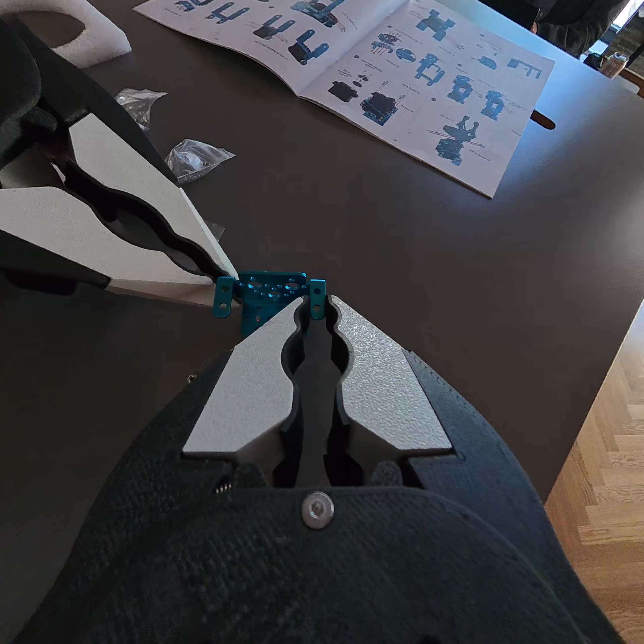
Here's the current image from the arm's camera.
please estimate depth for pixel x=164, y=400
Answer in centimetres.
around 15.4 centimetres
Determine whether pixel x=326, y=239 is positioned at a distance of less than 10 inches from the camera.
yep
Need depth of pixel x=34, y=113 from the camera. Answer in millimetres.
around 103 millimetres
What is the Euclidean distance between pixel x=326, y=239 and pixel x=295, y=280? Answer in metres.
around 0.073 metres
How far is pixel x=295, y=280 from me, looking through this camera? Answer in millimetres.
around 150 millimetres
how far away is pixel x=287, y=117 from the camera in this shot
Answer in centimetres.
around 25.1 centimetres
